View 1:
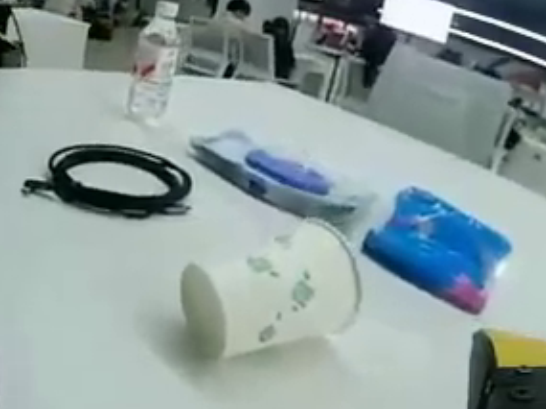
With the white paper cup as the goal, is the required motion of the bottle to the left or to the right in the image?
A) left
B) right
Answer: B
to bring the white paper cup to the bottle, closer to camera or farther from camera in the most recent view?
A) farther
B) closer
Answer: A
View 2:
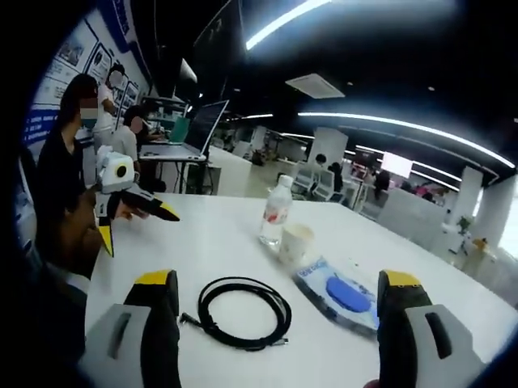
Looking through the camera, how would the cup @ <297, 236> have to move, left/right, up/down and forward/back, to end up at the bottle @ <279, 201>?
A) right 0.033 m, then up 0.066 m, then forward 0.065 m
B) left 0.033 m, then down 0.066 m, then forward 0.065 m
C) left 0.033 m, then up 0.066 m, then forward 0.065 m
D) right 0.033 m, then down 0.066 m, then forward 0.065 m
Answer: C
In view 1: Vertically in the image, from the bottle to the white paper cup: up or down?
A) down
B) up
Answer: A
